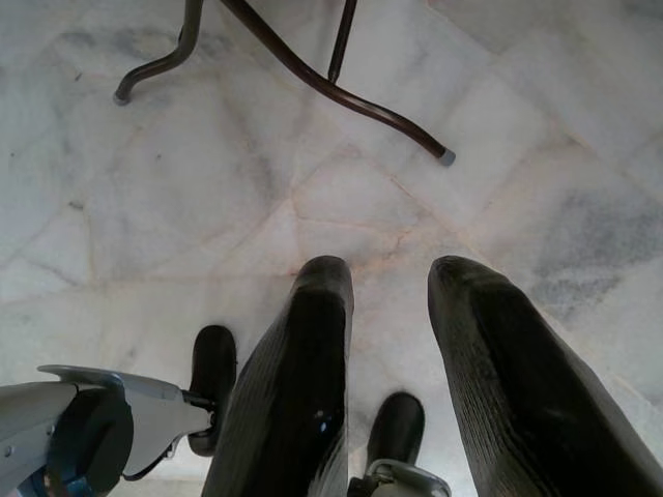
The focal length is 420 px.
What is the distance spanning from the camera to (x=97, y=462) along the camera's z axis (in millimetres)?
302

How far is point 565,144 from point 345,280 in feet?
2.408

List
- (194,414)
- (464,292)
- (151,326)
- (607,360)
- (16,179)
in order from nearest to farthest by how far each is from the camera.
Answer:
(464,292)
(194,414)
(607,360)
(151,326)
(16,179)

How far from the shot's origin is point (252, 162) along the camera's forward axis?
2.459ft

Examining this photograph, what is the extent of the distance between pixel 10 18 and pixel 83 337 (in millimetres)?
742

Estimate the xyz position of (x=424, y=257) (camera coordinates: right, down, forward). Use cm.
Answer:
(14.7, 1.6, 67.6)

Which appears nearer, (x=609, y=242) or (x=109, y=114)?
(x=609, y=242)

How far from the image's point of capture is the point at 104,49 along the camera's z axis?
0.865 metres

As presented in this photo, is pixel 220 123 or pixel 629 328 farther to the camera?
pixel 220 123

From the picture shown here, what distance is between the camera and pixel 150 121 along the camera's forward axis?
800 mm

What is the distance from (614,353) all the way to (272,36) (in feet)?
2.161

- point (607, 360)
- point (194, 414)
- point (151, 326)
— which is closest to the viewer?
point (194, 414)

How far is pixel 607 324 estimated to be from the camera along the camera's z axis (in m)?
0.624

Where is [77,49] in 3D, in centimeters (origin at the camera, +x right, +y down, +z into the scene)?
(-54.1, -42.0, 87.6)

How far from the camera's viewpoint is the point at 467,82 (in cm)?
73.1

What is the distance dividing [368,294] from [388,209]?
146mm

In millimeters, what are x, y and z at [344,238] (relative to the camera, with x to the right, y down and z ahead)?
(19, -14, 699)

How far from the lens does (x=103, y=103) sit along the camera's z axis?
830 mm

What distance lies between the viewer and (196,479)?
2.150ft

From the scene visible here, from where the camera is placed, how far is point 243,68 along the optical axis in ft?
2.603

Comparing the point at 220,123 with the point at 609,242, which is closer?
the point at 609,242

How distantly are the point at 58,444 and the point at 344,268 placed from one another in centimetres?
30.2

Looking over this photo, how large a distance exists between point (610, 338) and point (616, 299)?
59 millimetres
